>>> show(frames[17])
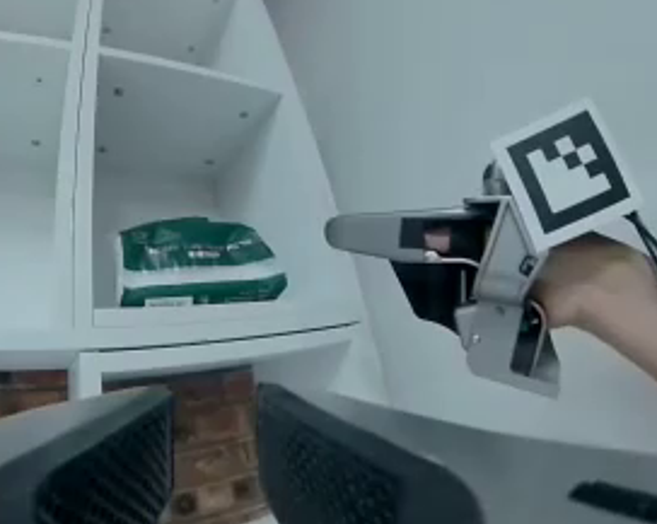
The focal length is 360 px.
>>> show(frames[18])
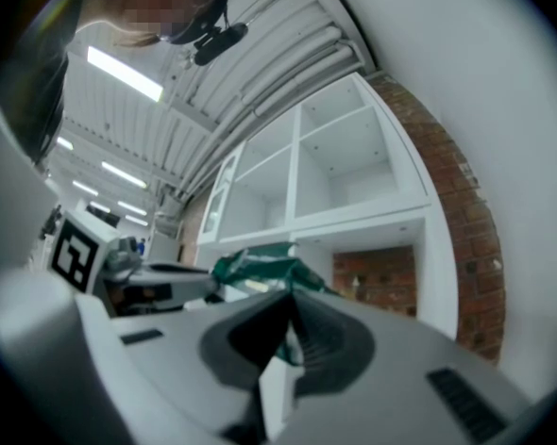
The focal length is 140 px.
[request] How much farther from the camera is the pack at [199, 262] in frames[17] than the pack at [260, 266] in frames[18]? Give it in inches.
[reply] 6.8in.
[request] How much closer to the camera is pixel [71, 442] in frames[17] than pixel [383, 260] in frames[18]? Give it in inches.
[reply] 13.6in.
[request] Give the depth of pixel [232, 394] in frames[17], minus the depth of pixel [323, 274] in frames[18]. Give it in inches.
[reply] 8.1in.
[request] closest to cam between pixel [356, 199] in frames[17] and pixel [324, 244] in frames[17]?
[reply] Pixel [324, 244] in frames[17].
